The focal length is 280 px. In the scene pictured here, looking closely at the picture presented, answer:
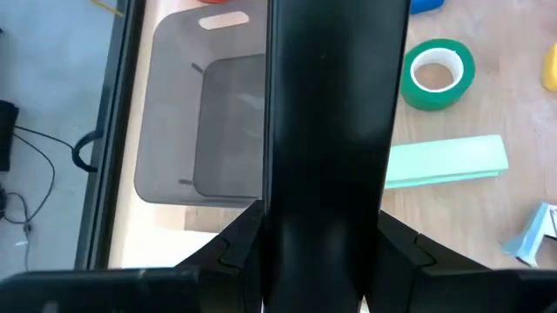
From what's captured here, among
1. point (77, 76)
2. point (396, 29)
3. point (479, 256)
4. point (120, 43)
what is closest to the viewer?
point (396, 29)

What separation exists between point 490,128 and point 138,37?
1.492 ft

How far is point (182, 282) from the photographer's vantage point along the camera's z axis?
0.035 meters

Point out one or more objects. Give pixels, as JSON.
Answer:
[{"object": "grey see-through tray", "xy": [174, 130]}]

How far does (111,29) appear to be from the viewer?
174.1cm

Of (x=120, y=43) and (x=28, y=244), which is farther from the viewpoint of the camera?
(x=28, y=244)

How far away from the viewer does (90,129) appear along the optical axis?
1654 millimetres

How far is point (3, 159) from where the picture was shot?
1789mm

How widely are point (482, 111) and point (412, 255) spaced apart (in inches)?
10.04

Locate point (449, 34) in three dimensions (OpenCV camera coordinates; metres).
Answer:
(0.167, -0.124, 0.276)

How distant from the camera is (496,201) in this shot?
0.787 ft

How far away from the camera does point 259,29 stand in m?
0.299

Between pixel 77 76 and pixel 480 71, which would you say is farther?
pixel 77 76

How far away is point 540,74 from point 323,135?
28.9 centimetres

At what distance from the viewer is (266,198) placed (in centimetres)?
7.7

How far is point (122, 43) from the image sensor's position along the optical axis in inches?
15.76

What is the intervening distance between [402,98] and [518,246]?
0.513ft

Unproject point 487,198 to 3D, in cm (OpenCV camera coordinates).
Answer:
(18.0, 3.4, 24.2)
